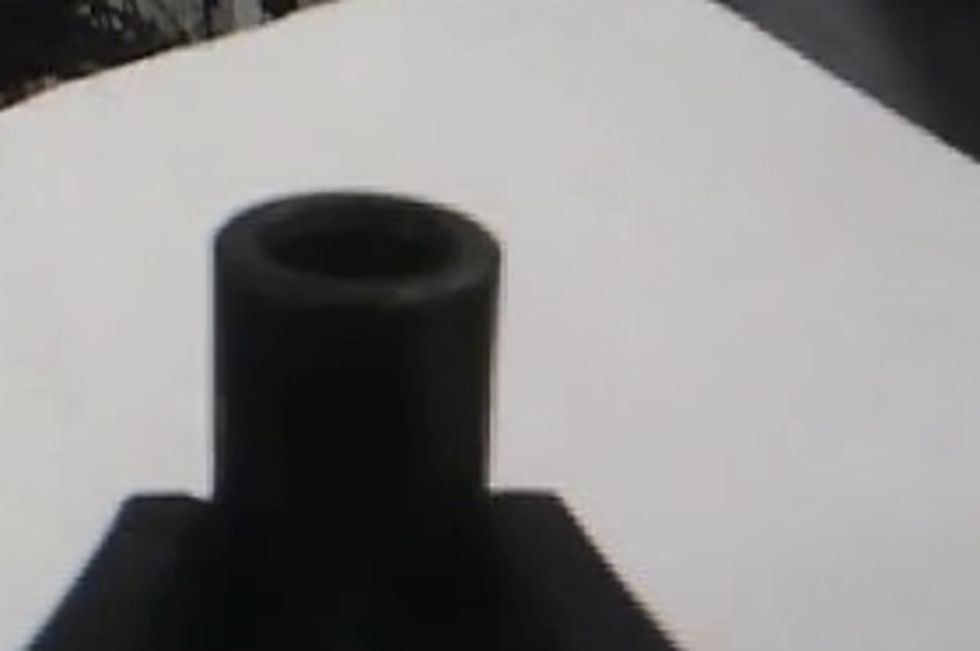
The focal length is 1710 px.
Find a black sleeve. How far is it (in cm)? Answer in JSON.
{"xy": [355, 404], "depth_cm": 10.1}
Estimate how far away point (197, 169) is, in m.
0.62
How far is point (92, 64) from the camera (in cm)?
193.6
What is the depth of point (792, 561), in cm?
41.3
